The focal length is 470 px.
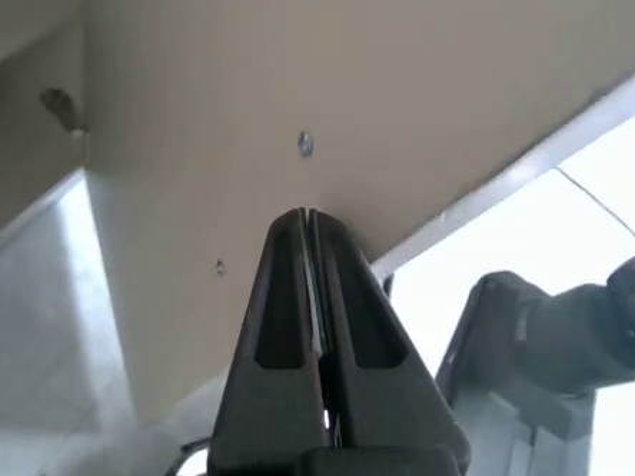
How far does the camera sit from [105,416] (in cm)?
63.1

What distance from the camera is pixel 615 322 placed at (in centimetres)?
34.5

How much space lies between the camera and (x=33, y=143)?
598mm

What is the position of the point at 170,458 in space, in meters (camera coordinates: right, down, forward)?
(-0.214, 0.323, 0.663)

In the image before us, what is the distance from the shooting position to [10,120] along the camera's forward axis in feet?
1.936

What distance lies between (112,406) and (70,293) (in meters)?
0.178

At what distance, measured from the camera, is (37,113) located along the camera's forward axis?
60.2cm

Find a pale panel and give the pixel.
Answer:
(245, 73)

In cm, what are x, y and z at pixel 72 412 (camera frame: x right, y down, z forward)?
(-33.8, 24.1, 61.4)

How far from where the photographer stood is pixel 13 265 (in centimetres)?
64.8

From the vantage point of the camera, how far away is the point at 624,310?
13.54 inches

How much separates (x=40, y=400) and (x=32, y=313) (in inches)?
4.86

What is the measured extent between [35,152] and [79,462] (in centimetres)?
42.1

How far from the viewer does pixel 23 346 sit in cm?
61.7
